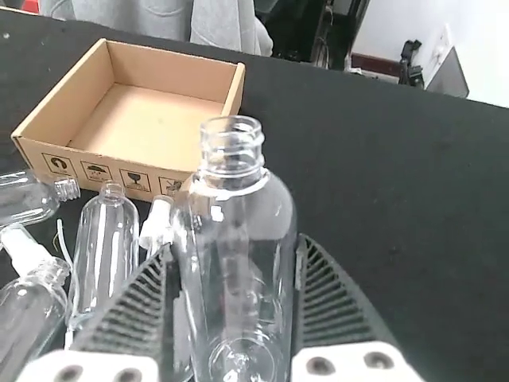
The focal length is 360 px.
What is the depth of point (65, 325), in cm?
23.6
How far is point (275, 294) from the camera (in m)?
0.120
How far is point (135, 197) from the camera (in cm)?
30.4
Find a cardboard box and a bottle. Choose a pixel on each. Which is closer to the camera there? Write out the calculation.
Cardboard box: at (122, 115), depth ≈ 37.1 cm
Bottle: at (234, 220), depth ≈ 10.9 cm
Depths: 10.9 < 37.1
Answer: bottle
